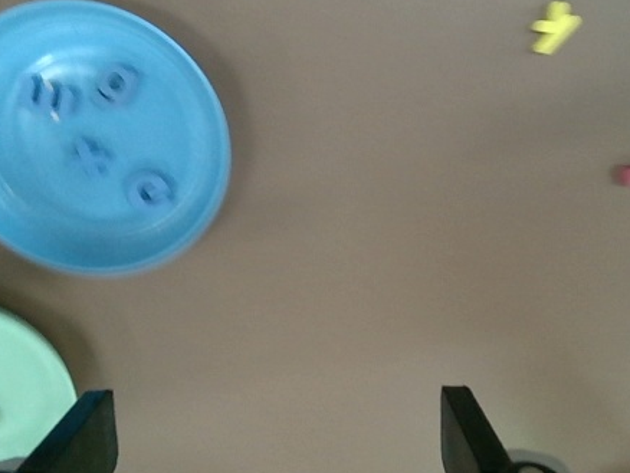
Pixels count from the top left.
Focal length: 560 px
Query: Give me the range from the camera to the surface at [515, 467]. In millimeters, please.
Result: Its depth is about 111 millimeters.
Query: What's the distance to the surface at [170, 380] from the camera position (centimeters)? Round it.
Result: The surface at [170, 380] sits about 51 centimeters away.
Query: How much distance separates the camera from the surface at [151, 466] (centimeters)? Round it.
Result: Depth: 55 centimeters.
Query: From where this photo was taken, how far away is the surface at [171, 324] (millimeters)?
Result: Roughly 483 millimeters.
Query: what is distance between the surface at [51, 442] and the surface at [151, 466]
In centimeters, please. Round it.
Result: About 47 centimeters.
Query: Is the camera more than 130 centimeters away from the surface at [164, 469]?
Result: no
